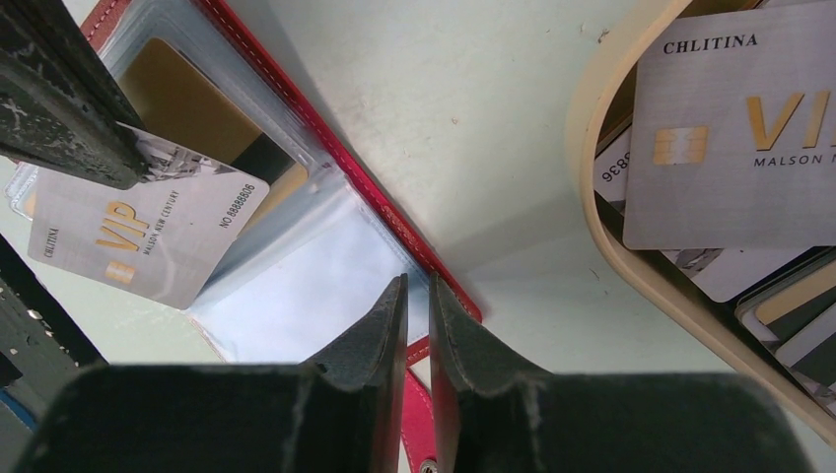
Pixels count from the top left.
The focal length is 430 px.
Is the pale VIP card at (143, 236) lost if only the right half of the frame is kept?
a. no
b. yes
b
If the robot kept only the right half of the image, would the pale VIP card at (143, 236) still be visible?
a. yes
b. no
b
